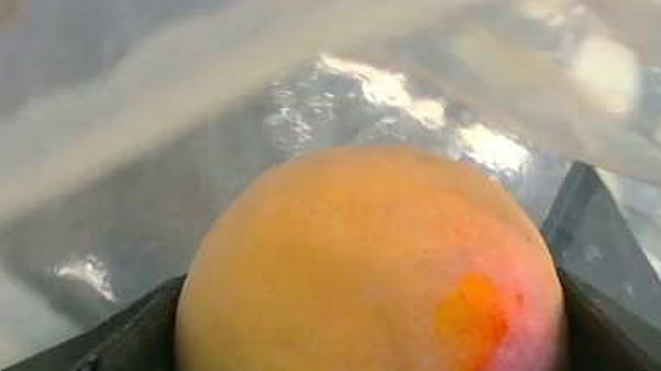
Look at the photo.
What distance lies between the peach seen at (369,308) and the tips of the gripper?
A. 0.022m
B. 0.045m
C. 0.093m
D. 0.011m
B. 0.045m
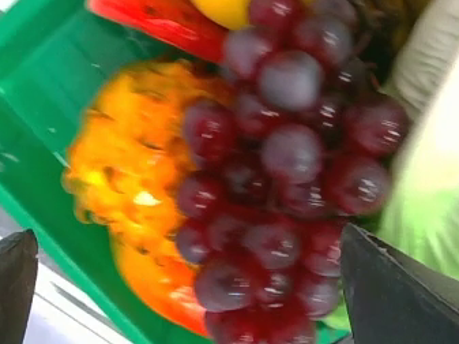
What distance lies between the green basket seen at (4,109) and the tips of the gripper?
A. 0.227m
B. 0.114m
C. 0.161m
A. 0.227m
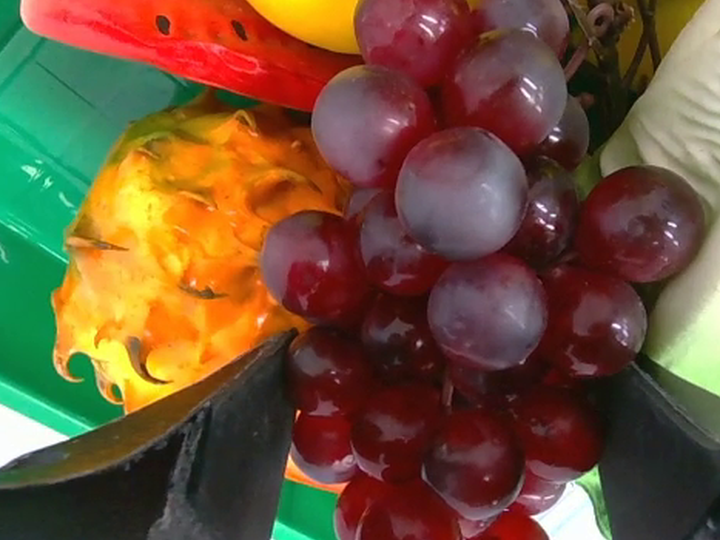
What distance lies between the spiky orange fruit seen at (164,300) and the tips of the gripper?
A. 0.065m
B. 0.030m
A. 0.065m
